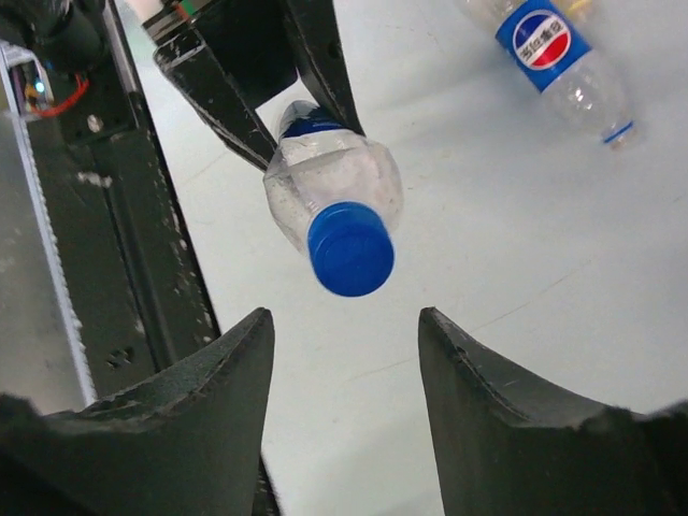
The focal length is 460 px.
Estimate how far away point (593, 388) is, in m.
0.422
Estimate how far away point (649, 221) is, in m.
0.453
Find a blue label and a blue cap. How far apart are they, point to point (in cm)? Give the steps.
Blue label: at (541, 38), depth: about 43.6 cm
Blue cap: at (350, 247), depth: about 15.3 cm
Offset across the image: about 27.6 cm
Depth offset = 43.6 - 15.3 = 28.3 cm
Distance = sqrt(offset across the image^2 + depth offset^2) = sqrt(27.6^2 + 28.3^2) = 39.5 cm
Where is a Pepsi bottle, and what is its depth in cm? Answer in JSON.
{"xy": [569, 72], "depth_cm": 43.5}
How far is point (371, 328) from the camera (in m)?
0.434
